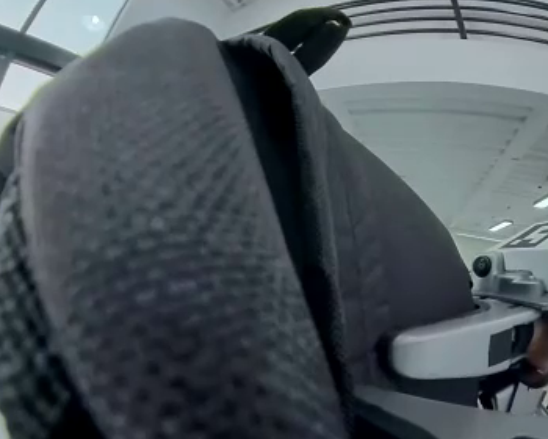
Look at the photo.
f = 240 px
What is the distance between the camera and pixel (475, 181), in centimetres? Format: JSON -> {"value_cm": 277.0}
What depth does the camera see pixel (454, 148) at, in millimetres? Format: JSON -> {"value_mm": 2398}
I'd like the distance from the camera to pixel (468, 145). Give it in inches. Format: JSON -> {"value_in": 88.7}
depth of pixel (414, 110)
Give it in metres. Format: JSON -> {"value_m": 2.144}
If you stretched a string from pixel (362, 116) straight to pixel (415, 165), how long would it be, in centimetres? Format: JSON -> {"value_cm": 115.5}
